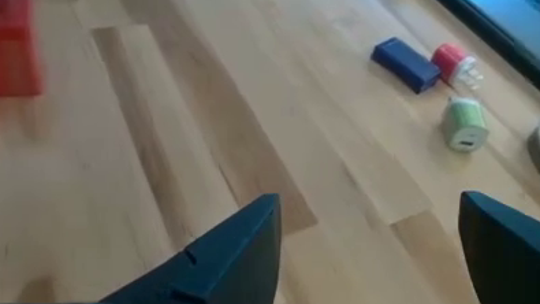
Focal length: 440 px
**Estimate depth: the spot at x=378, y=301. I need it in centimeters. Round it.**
25

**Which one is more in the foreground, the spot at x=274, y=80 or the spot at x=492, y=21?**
spot at x=274, y=80

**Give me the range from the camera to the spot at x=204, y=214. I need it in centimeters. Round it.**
28

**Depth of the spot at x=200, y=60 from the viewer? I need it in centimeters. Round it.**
37

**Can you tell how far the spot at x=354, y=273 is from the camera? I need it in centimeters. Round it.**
26

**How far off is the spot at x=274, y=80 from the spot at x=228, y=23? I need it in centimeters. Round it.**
8

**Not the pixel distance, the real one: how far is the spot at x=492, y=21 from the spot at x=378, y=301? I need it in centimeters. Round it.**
40

